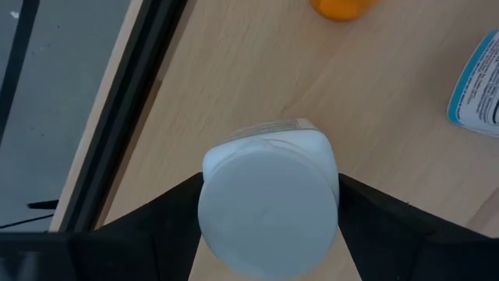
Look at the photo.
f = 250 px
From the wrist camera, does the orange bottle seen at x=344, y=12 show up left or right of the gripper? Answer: right
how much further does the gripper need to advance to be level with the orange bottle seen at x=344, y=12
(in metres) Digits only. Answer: 0.043
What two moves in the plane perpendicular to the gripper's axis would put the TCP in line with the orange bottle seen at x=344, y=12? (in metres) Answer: 0.036 to the right, 0.074 up
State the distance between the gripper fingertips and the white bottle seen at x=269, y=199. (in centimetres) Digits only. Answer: 3.9
